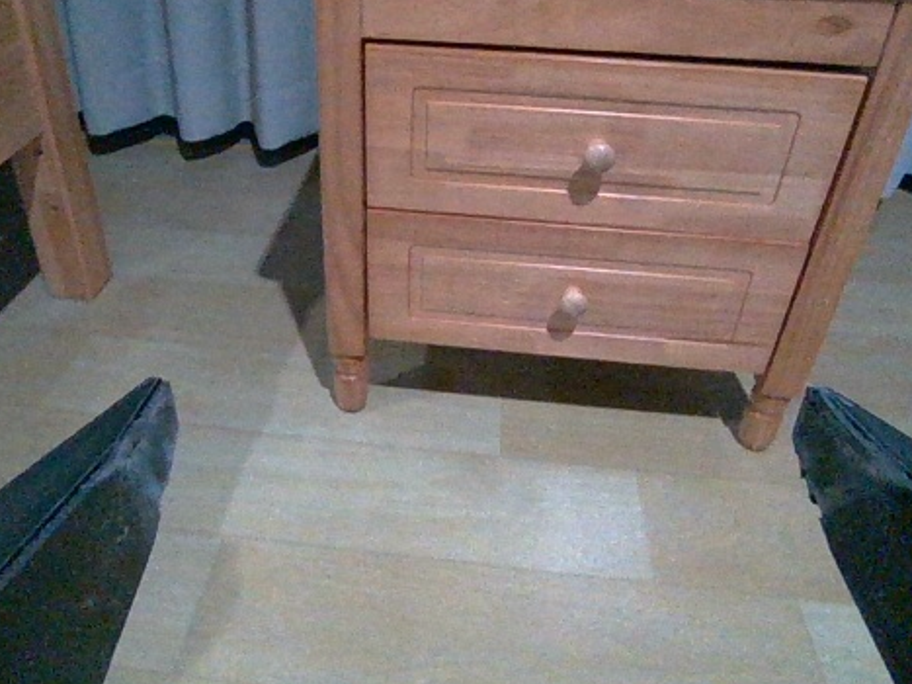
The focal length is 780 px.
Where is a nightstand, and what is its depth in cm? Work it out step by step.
Position in the image: (620, 92)
Edges: (322, 116), (890, 170)
Span in pixels = √((890 - 322)² + (170 - 116)²) = 571 px
Physical span ≈ 41.6 cm
Depth = focal length · physical span / span in pixels = 780 · 41.6 / 571 = 56.8 cm
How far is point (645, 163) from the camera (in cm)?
58.1
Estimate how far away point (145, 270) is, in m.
1.002
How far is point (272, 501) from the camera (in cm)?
69.2
